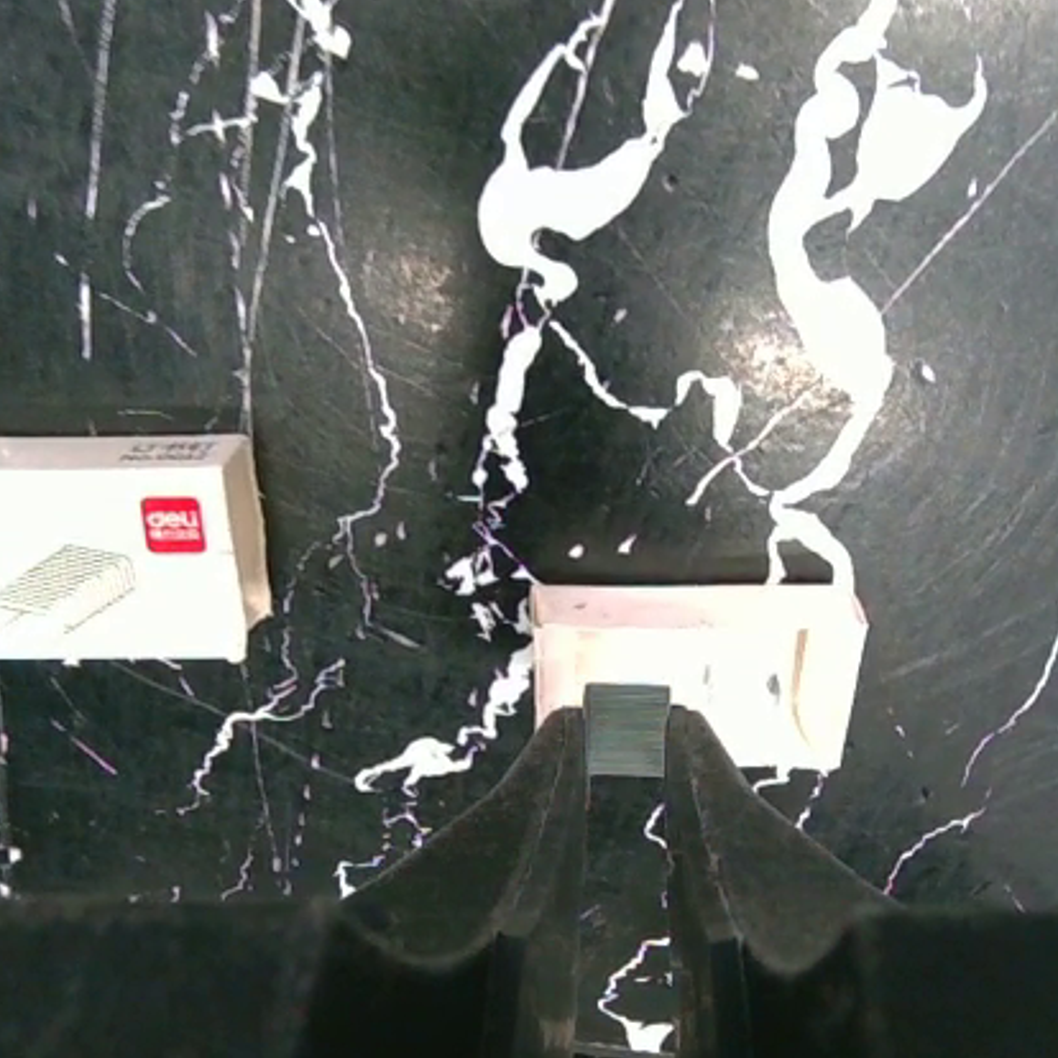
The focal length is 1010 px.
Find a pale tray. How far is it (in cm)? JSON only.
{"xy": [701, 650], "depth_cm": 16.5}
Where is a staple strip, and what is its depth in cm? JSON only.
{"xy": [627, 721], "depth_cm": 14.9}
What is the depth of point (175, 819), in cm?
19.2
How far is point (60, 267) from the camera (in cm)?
13.8
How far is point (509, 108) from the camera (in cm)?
13.1
